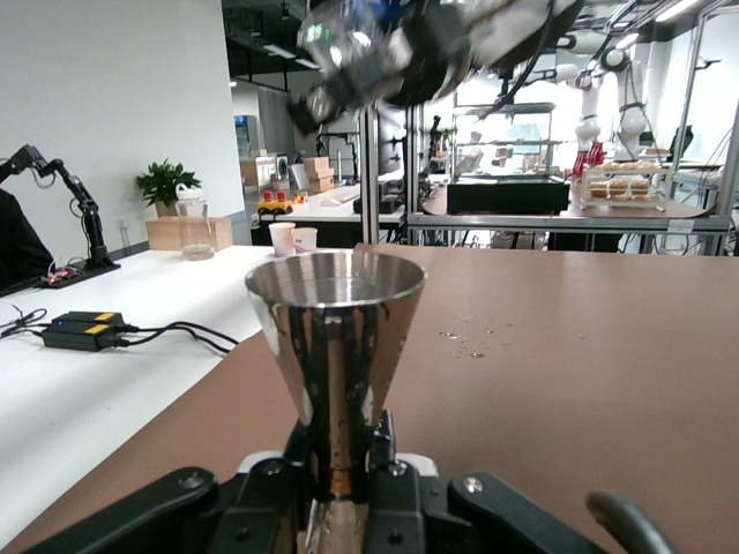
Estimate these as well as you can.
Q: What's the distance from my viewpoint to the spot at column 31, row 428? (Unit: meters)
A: 0.510 m
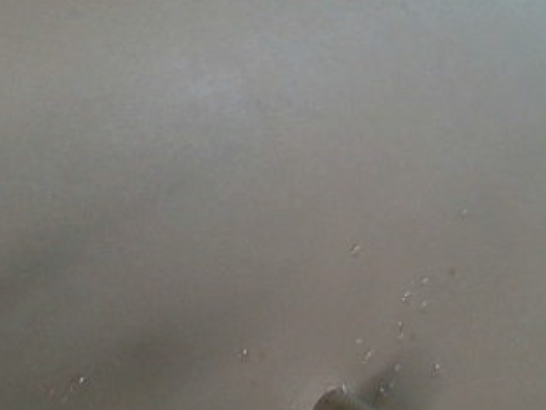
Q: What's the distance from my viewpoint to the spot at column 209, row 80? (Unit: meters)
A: 0.376 m
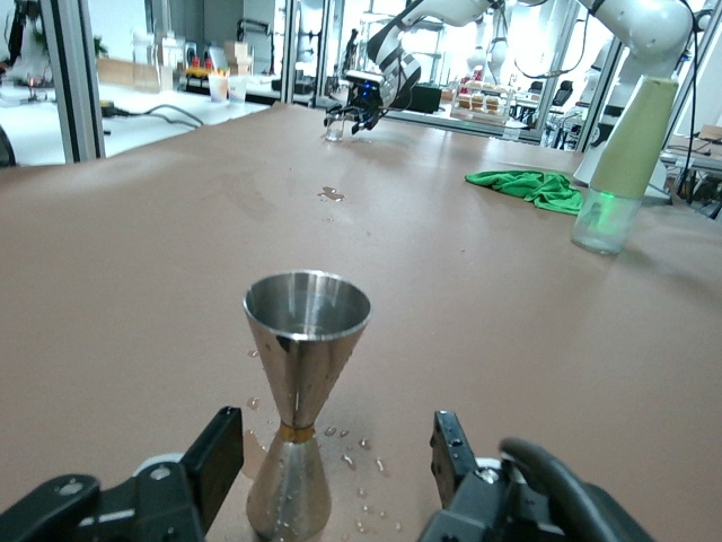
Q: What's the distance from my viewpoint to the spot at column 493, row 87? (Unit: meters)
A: 2.376 m
